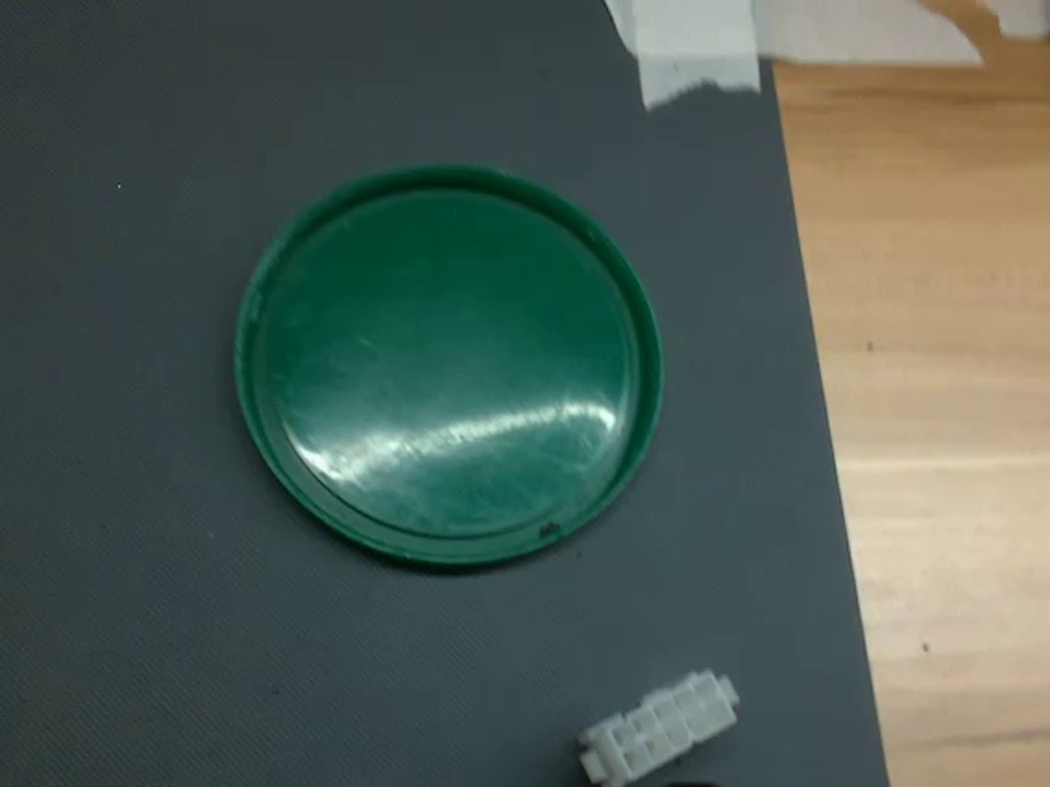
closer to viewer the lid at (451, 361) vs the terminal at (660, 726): The terminal
